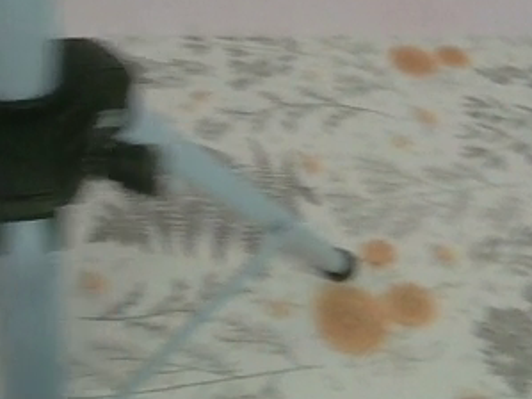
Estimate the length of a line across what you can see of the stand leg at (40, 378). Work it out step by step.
Actual span ≈ 1.4 cm
Edges: (2, 380), (62, 377)
Span in the image = √((62 - 2)² + (380 - 377)²) = 60 px
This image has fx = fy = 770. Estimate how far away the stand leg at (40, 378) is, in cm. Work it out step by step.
Distance from the camera = focal length × actual span / span in the image = 770 × 1.4 / 60 = 18.0 cm
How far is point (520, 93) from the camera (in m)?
0.63
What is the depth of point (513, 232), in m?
0.52
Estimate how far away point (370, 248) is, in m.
0.50
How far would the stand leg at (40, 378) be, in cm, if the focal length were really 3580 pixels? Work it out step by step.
Distance from the camera = focal length × actual span / span in the image = 3580 × 1.4 / 60 = 83.5 cm
